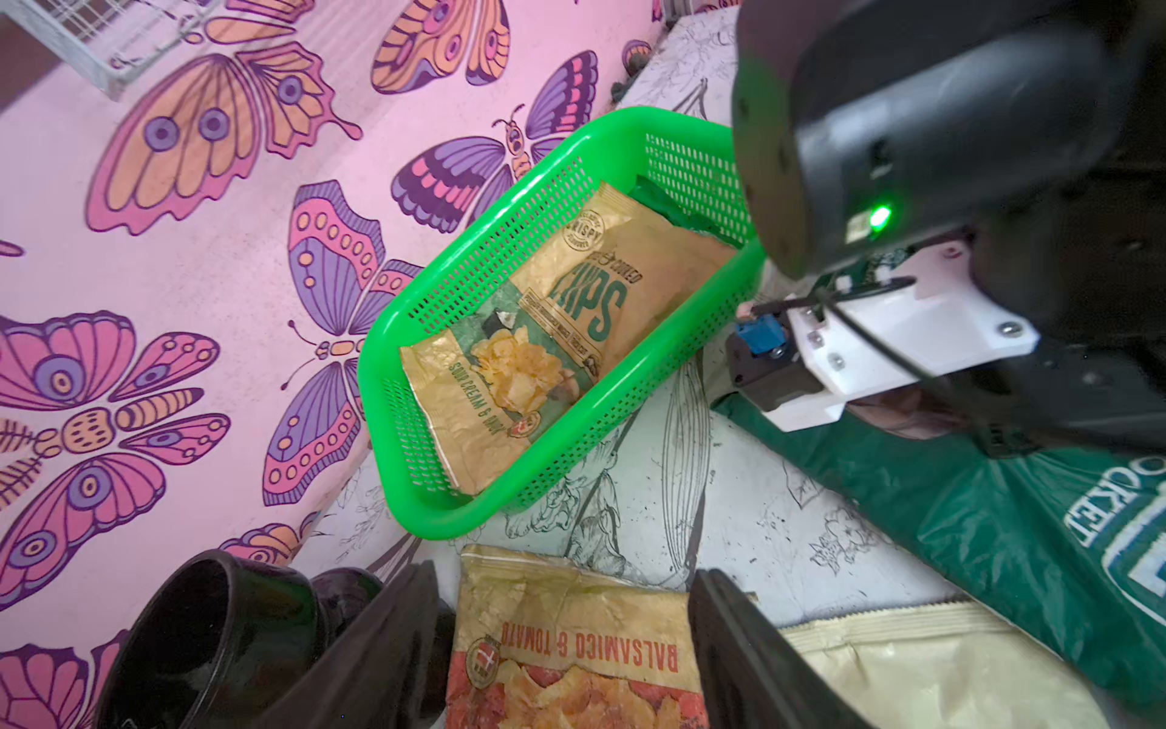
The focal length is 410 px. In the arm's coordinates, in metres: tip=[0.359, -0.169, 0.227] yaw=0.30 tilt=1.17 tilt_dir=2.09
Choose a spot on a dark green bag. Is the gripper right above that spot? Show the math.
Dark green bag: at (1042, 530)
Where the gripper would land: (725, 646)
Error right in the image: about 0.159 m
Error up in the image: about 0.037 m
Image right, in the arm's axes = (cos(yaw), sin(yaw)) = (cos(0.30), sin(0.30)) = (0.955, 0.296)
Image up, in the arm's axes = (-sin(yaw), cos(yaw)) = (-0.296, 0.955)
Move = error right * image right + error up * image up = 0.159 * (0.955, 0.296) + 0.037 * (-0.296, 0.955) = (0.141, 0.082) m
Goal = tip + move = (0.359, -0.169) + (0.141, 0.082) = (0.500, -0.087) m
Distance to move = sqrt(0.141^2 + 0.082^2) = 0.163 m
Lined up (within 0.02 m)? 0.163 >= 0.02, so no
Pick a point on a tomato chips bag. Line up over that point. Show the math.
Tomato chips bag: at (572, 646)
Where the gripper would land: (725, 646)
Error right in the image: about -0.092 m
Error up in the image: about 0.002 m
Image right, in the arm's axes = (cos(yaw), sin(yaw)) = (cos(0.30), sin(0.30)) = (0.955, 0.296)
Image up, in the arm's axes = (-sin(yaw), cos(yaw)) = (-0.296, 0.955)
Move = error right * image right + error up * image up = -0.092 * (0.955, 0.296) + 0.002 * (-0.296, 0.955) = (-0.088, -0.025) m
Goal = tip + move = (0.359, -0.169) + (-0.088, -0.025) = (0.271, -0.194) m
Distance to move = sqrt((-0.088)^2 + (-0.025)^2) = 0.091 m
Lined up before moving (within 0.02 m)? 0.091 >= 0.02, so no
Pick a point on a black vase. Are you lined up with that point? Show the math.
Black vase: at (237, 626)
Where the gripper would land: (725, 646)
Error right in the image: about -0.192 m
Error up in the image: about 0.005 m
Image right, in the arm's axes = (cos(yaw), sin(yaw)) = (cos(0.30), sin(0.30)) = (0.955, 0.296)
Image up, in the arm's axes = (-sin(yaw), cos(yaw)) = (-0.296, 0.955)
Move = error right * image right + error up * image up = -0.192 * (0.955, 0.296) + 0.005 * (-0.296, 0.955) = (-0.185, -0.052) m
Goal = tip + move = (0.359, -0.169) + (-0.185, -0.052) = (0.174, -0.221) m
Distance to move = sqrt((-0.185)^2 + (-0.052)^2) = 0.192 m
Lined up (within 0.02 m)? 0.192 >= 0.02, so no
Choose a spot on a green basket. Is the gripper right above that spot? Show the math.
Green basket: at (662, 145)
Where the gripper would land: (725, 646)
Error right in the image: about 0.043 m (measured parallel to the ground, though from here the point appears left of the landing spot)
Error up in the image: about 0.352 m
Image right, in the arm's axes = (cos(yaw), sin(yaw)) = (cos(0.30), sin(0.30)) = (0.955, 0.296)
Image up, in the arm's axes = (-sin(yaw), cos(yaw)) = (-0.296, 0.955)
Move = error right * image right + error up * image up = 0.043 * (0.955, 0.296) + 0.352 * (-0.296, 0.955) = (-0.063, 0.349) m
Goal = tip + move = (0.359, -0.169) + (-0.063, 0.349) = (0.296, 0.180) m
Distance to move = sqrt((-0.063)^2 + 0.349^2) = 0.355 m
Lined up (within 0.02 m)? 0.355 >= 0.02, so no
